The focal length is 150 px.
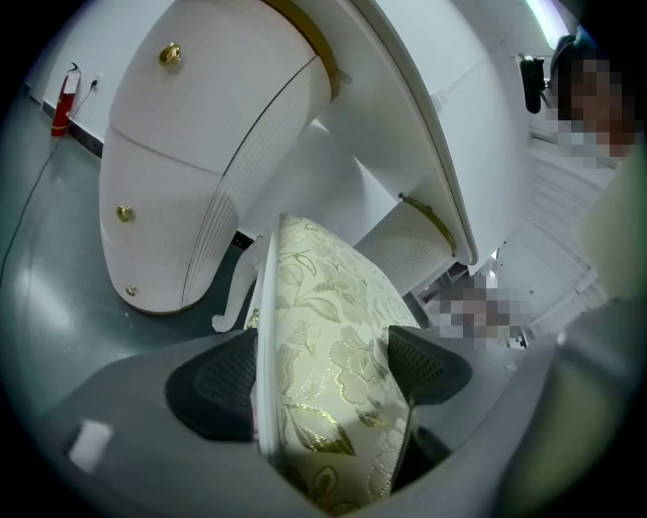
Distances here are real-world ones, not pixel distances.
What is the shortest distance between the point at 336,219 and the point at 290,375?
79.0 cm

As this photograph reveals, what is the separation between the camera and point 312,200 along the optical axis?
743 millimetres

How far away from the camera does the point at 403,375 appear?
69 millimetres

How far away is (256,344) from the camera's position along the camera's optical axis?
7.2 cm

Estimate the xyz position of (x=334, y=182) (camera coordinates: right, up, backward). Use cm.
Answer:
(5.3, 35.2, -69.2)

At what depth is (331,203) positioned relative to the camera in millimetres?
753

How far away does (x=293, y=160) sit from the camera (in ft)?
2.021

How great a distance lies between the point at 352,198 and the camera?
2.419 feet

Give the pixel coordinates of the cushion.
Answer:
[334, 373]

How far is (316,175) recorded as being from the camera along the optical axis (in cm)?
66.9

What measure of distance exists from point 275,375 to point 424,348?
0.226 ft

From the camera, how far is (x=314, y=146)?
584 millimetres

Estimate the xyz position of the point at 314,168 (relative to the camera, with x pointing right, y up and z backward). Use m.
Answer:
(-0.038, 0.401, -0.645)
